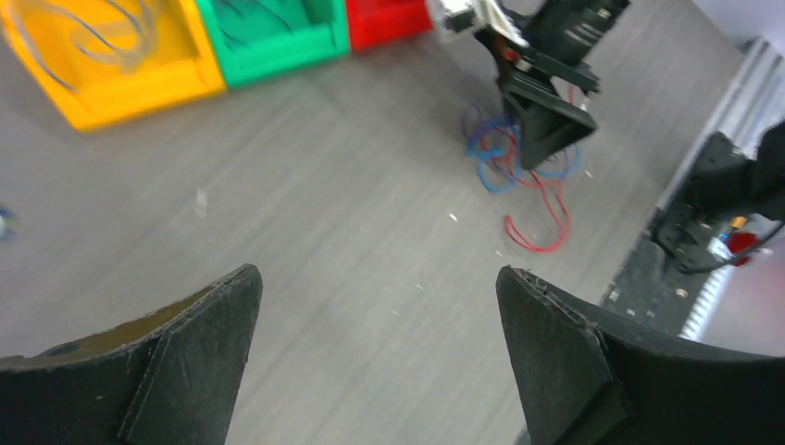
<question>Estimate the straight-line distance from the gripper tips to the green bin at (x=295, y=39).</question>
<answer>290 mm</answer>
<question>From this vantage point, how far off is the yellow bin at (x=116, y=55)?</question>
<answer>354 mm</answer>
<question>Is the yellow bin at (x=116, y=55) further left than the gripper is? (yes/no)</question>
<answer>yes</answer>
